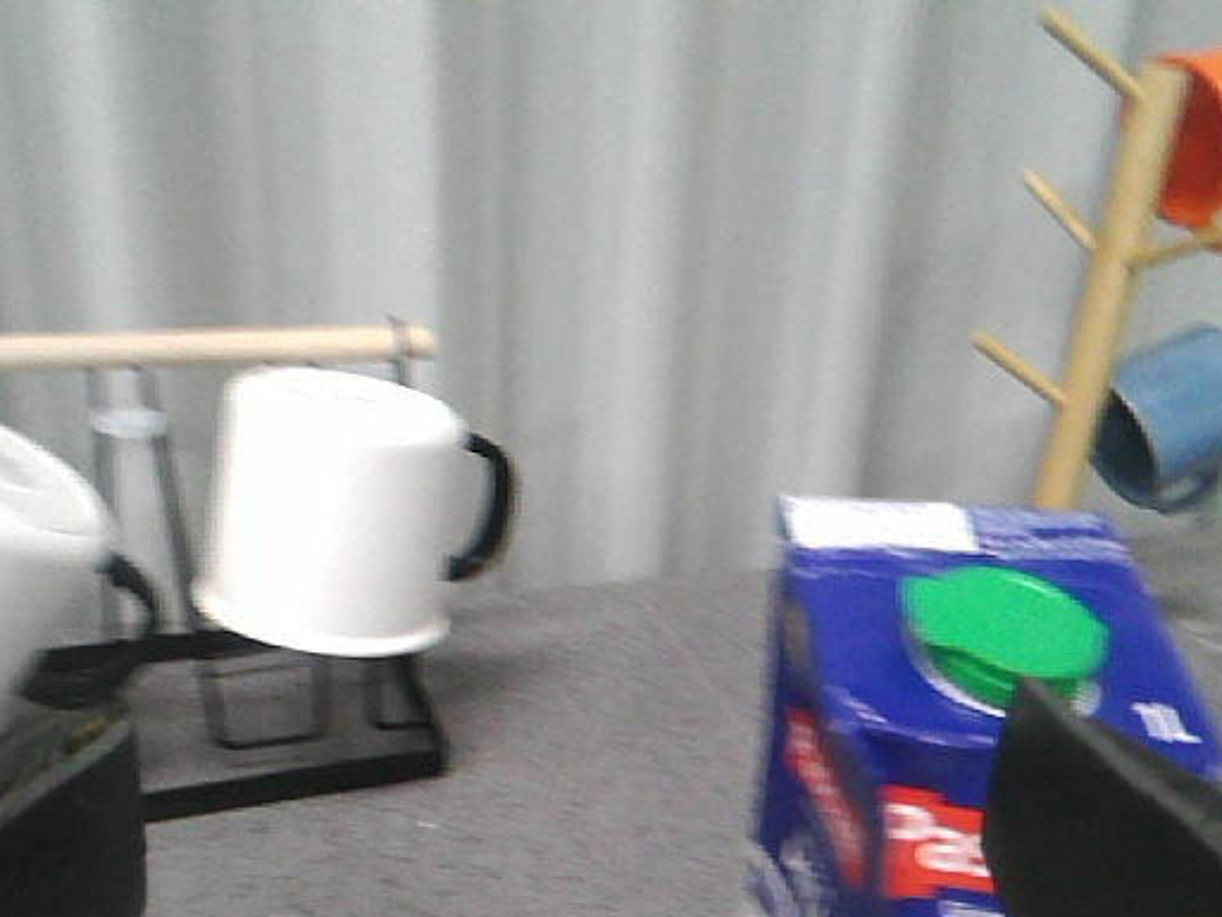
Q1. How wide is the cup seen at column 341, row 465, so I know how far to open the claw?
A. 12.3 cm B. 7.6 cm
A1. A.

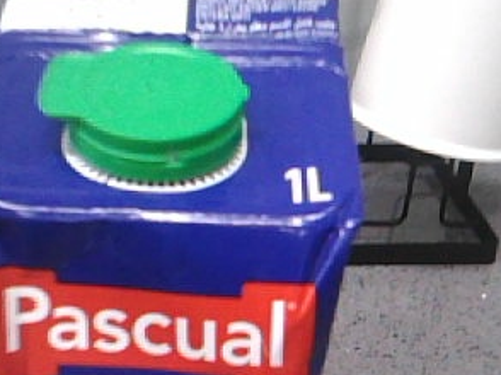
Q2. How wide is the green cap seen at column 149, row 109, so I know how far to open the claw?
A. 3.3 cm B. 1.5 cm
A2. A.

